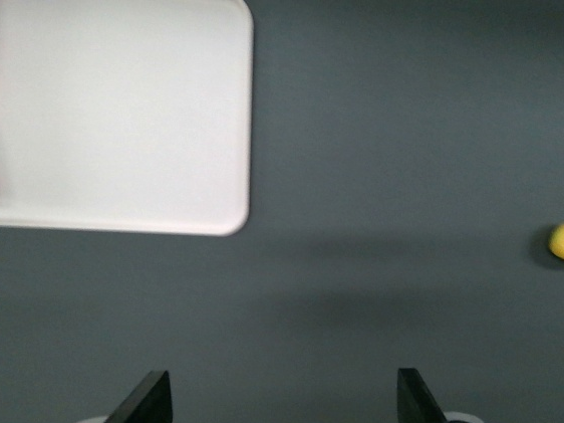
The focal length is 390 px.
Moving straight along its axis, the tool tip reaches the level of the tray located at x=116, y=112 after 30.5 centimeters.
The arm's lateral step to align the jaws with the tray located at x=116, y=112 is 20.4 centimeters to the left.
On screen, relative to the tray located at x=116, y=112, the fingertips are lower.
